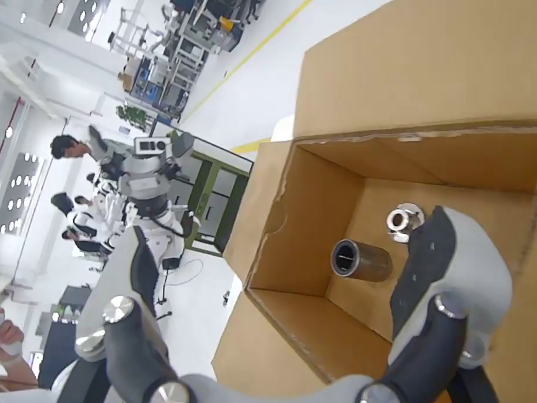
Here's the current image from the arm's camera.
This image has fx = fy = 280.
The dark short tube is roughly 4.7 cm across.
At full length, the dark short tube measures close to 8.4 cm.
